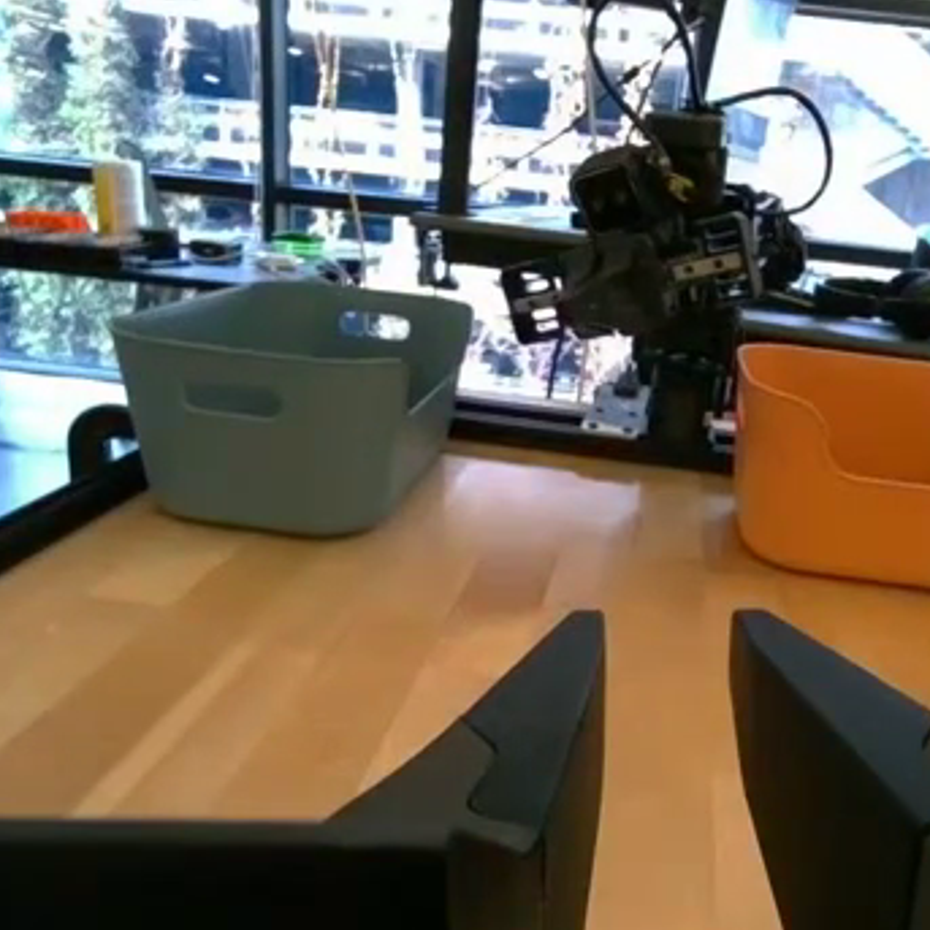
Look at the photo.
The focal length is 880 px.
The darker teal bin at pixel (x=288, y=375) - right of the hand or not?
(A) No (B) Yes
(A) No
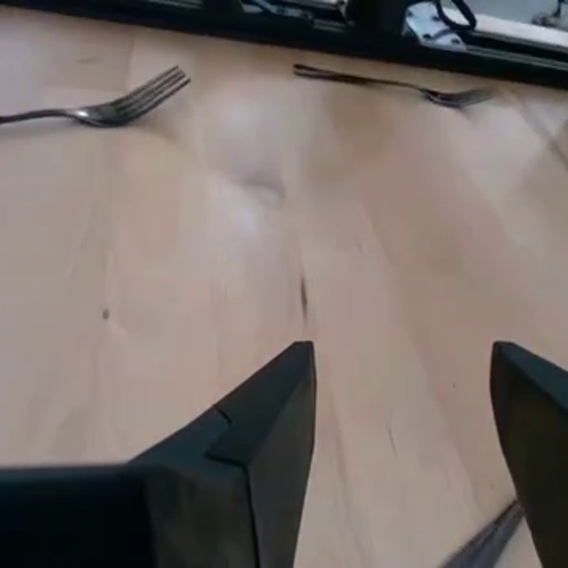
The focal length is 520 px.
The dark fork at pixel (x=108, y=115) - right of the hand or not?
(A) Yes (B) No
(B) No
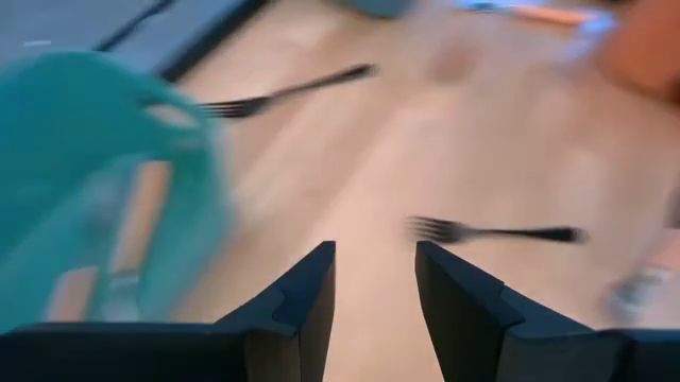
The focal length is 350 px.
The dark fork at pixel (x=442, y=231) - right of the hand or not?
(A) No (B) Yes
(B) Yes
